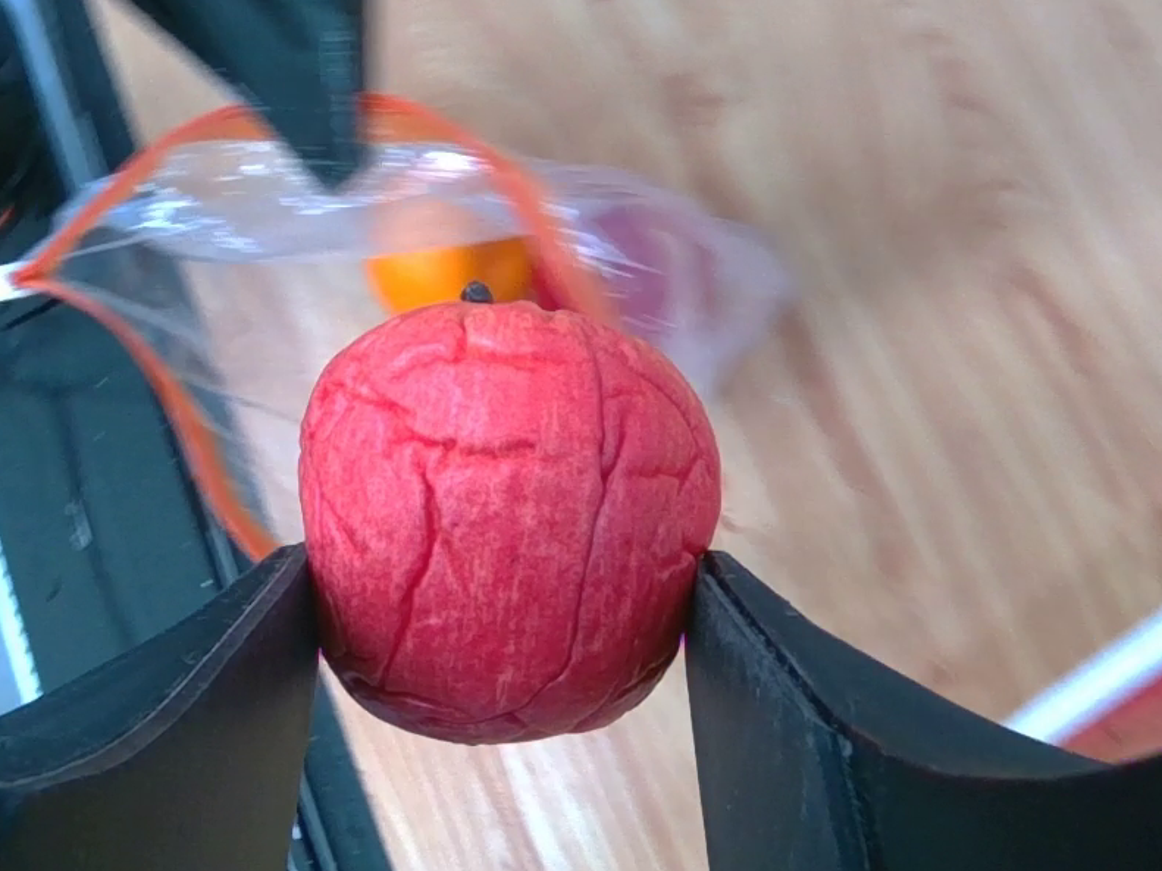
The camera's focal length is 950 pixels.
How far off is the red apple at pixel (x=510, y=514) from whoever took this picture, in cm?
11.8cm or so.
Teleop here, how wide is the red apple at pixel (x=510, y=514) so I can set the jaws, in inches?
Just about 2.3in.
